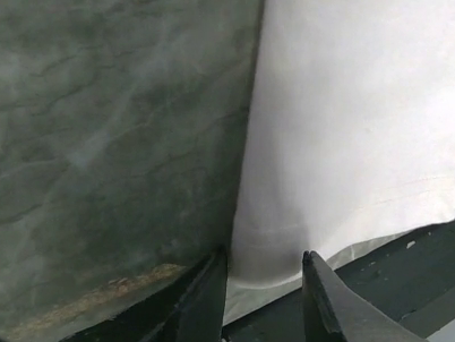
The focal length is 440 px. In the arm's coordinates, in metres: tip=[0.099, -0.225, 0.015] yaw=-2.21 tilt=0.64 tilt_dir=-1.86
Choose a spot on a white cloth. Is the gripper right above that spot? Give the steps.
White cloth: pixel (441, 68)
Going straight down, the gripper lands at: (262, 259)
Offset right in the picture ≈ 0.074 m
Offset up in the picture ≈ 0.050 m
Picture right, in the arm's axes = (cos(yaw), sin(yaw)) = (cos(-2.21), sin(-2.21)) = (-0.597, -0.803)
Picture up, in the arm's axes = (-sin(yaw), cos(yaw)) = (0.803, -0.597)
Move = offset right × picture right + offset up × picture up = 0.074 × (-0.597, -0.803) + 0.050 × (0.803, -0.597) = (-0.004, -0.089) m
New position = tip + move = (0.099, -0.225) + (-0.004, -0.089) = (0.095, -0.314) m
Length of the move = √((-0.004)² + (-0.089)²) = 0.089 m
Lined up (within 0.02 m)? 0.089 ≥ 0.02, so no
